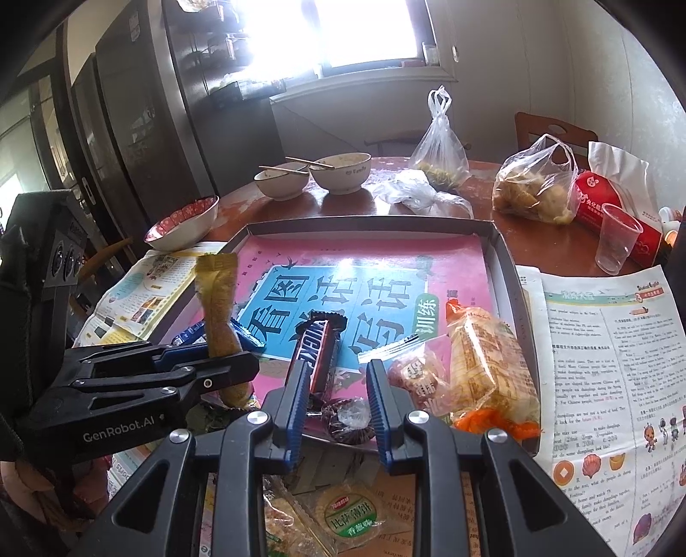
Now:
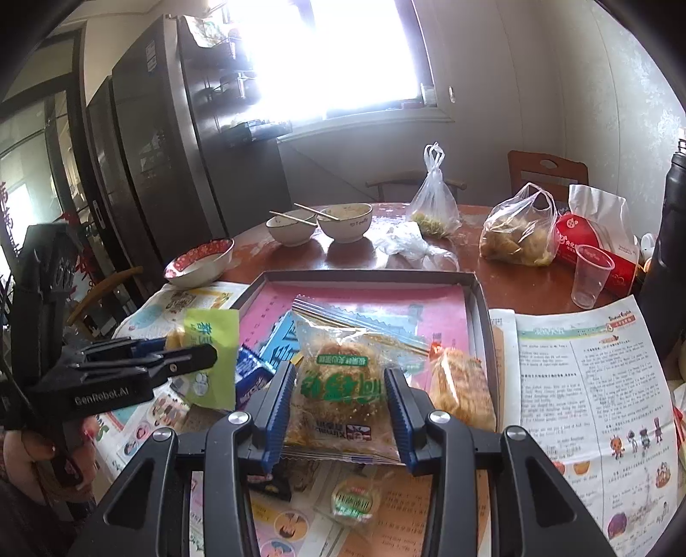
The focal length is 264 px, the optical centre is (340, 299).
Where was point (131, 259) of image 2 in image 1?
[123, 231]
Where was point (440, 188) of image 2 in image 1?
[447, 135]
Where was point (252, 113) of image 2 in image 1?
[242, 74]
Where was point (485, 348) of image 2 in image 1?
[514, 311]
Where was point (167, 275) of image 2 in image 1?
[148, 239]
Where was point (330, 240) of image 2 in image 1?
[325, 192]
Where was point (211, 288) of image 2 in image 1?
[193, 249]
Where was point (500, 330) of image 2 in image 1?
[525, 291]
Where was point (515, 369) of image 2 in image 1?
[546, 338]
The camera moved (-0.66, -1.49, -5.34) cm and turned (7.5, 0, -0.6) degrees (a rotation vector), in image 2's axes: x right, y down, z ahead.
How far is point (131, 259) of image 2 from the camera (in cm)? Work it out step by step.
In image 1: (123, 231)
Lens distortion: too large to triangulate
Depth ≈ 124.5 cm
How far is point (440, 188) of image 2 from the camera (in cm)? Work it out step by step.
In image 1: (447, 135)
Lens distortion: too large to triangulate
Depth ≈ 43.7 cm
